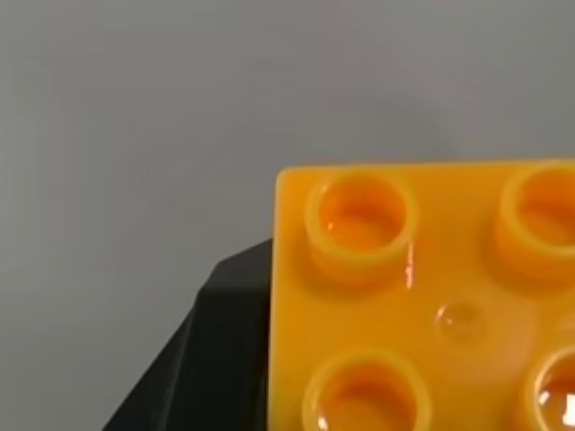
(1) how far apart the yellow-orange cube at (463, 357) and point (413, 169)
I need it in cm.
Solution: I get 1.8 cm.
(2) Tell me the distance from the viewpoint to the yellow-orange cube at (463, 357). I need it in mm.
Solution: About 66 mm.
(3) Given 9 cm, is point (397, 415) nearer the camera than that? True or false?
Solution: true
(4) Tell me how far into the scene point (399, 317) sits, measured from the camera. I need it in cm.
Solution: Roughly 6.8 cm from the viewpoint.
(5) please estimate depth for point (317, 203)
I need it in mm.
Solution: Roughly 70 mm from the viewpoint.
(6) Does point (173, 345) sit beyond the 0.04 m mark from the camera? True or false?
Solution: true
